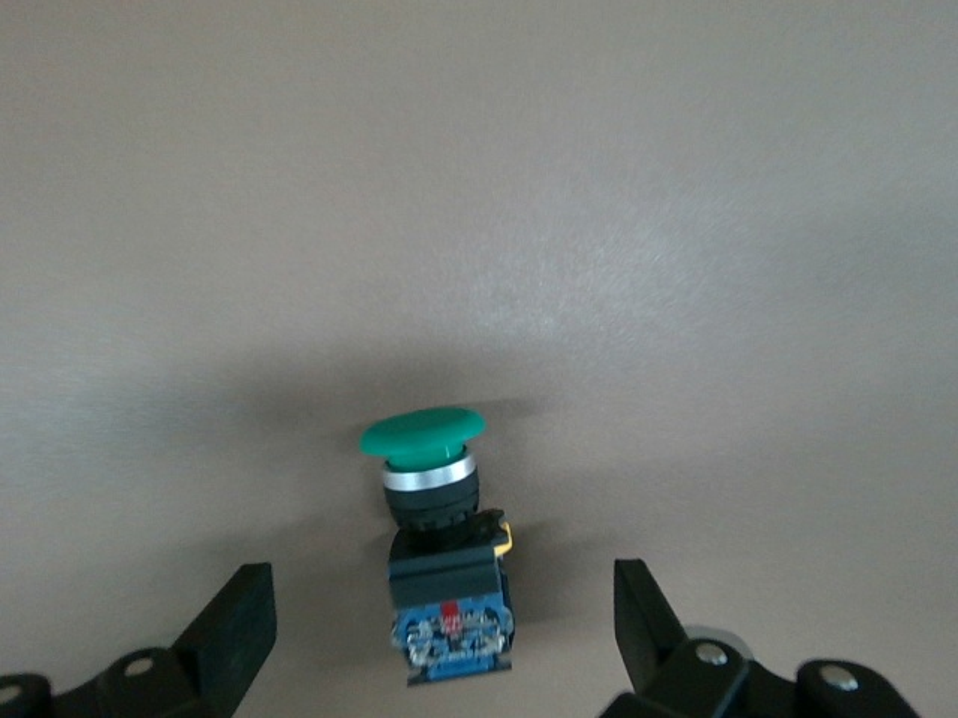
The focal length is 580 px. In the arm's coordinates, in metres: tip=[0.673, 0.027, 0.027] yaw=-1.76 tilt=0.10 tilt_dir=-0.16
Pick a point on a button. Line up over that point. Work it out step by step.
Button: pixel (443, 569)
Going straight down, the gripper lands at: (444, 572)
Offset right in the picture ~ 0.000 m
Offset up in the picture ~ 0.001 m
Picture right, in the arm's axes = (cos(yaw), sin(yaw)) = (cos(-1.76), sin(-1.76)) = (-0.188, -0.982)
Picture up, in the arm's axes = (-sin(yaw), cos(yaw)) = (0.982, -0.188)
Move = offset right * picture right + offset up * picture up = 0.000 * (-0.188, -0.982) + 0.001 * (0.982, -0.188) = (0.001, 0.000) m
Target = tip + move = (0.673, 0.027) + (0.001, 0.000) = (0.674, 0.027) m
Length of the move = sqrt(0.001**2 + 0.000**2) = 0.001 m
Lined up already (within 0.02 m)? 0.001 < 0.02, so yes
